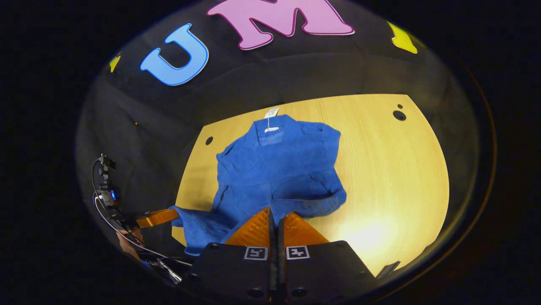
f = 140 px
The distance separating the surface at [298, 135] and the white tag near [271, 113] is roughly 20.9 centimetres.
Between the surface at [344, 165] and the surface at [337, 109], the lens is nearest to the surface at [344, 165].
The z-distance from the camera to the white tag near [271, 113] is 56.5 centimetres.
